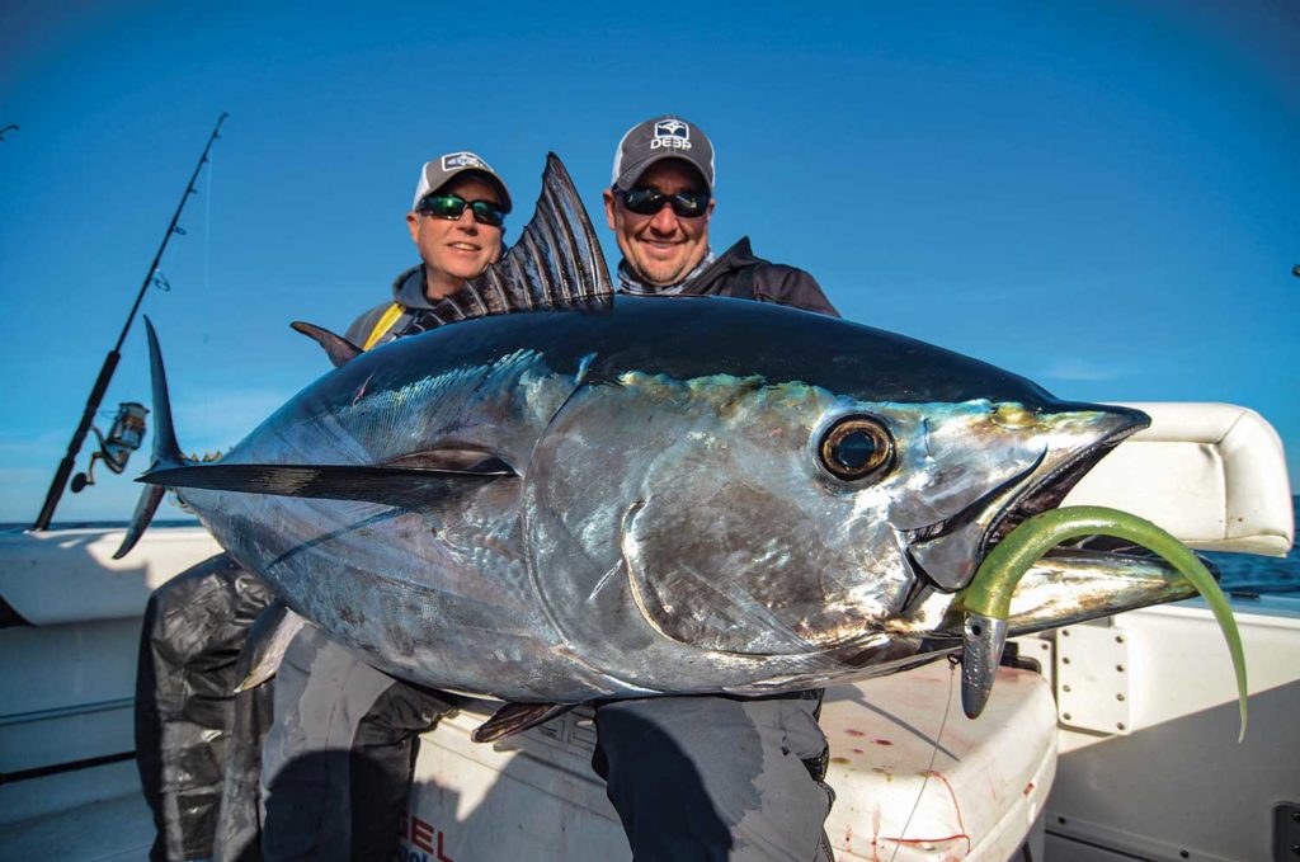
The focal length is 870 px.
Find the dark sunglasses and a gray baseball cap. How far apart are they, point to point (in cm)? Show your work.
Dark sunglasses: at (659, 199), depth ≈ 147.9 cm
Gray baseball cap: at (662, 149), depth ≈ 147.6 cm
Offset in the image plane ≈ 8.6 cm
Depth offset = 147.9 - 147.6 = 0.3 cm
Straight-line distance = √(offset in the image plane² + depth offset²) = √(8.6² + 0.3²) = 8.6 cm
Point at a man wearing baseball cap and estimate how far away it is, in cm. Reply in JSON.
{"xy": [681, 224], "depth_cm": 149.6}
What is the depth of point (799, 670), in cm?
74.7
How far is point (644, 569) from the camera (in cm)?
76.1
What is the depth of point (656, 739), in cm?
82.9
